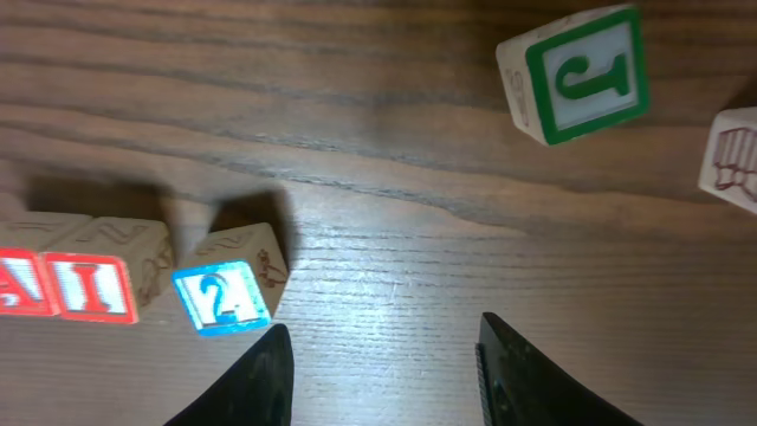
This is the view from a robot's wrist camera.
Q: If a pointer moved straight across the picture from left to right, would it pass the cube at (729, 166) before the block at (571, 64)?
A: no
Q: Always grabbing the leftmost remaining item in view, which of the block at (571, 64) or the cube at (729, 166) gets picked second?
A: the cube
